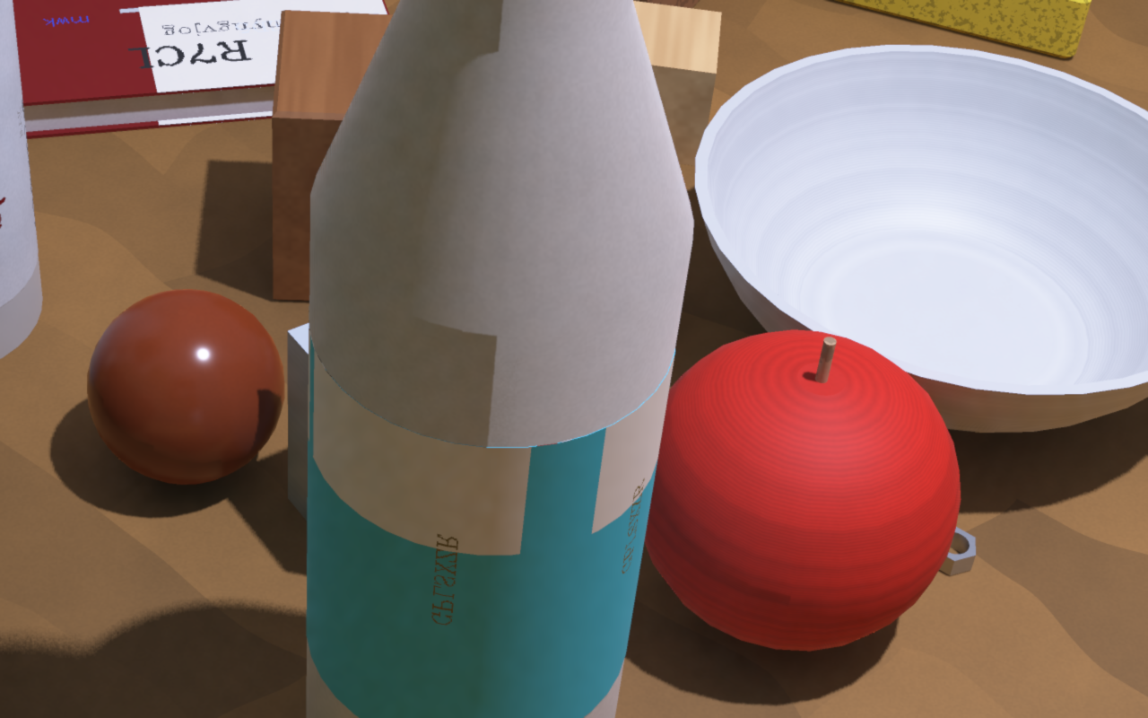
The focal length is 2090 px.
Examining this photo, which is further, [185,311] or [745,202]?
[745,202]

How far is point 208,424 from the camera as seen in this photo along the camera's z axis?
1.445 feet

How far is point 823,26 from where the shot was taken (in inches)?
24.94

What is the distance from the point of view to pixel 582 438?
322 millimetres

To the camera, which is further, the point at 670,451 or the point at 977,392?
the point at 977,392

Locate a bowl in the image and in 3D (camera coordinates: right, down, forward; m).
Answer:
(943, 224), at (0.098, -0.036, 0.554)

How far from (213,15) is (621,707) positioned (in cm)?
25.6

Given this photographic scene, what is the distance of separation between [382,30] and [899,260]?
0.481ft

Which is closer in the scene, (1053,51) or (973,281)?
(973,281)

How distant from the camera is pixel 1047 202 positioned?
55.0cm

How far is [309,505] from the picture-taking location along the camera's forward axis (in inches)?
14.13

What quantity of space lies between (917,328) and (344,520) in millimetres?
222

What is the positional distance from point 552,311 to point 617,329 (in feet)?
0.041

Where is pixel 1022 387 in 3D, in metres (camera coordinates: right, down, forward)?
(0.097, 0.006, 0.453)

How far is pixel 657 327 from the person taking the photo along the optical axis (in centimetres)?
32.0

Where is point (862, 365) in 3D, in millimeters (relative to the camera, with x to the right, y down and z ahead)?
(59, 1, 424)

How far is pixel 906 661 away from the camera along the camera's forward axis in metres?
0.447

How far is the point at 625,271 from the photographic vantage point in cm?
30.7
